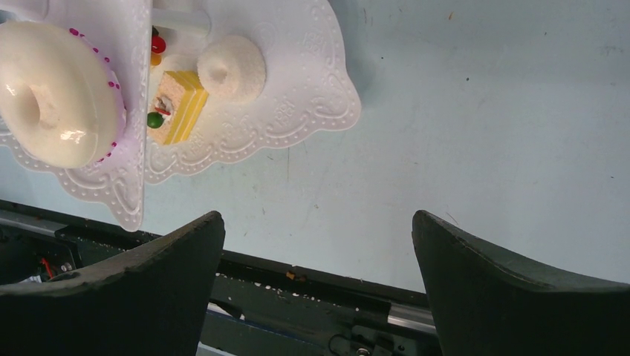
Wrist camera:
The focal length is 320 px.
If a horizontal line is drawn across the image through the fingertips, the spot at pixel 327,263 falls below it.
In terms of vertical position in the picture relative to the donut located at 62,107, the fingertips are further down.
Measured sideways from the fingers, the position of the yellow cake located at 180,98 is 0.12 m to the left.
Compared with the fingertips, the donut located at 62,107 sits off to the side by 0.11 m to the left.
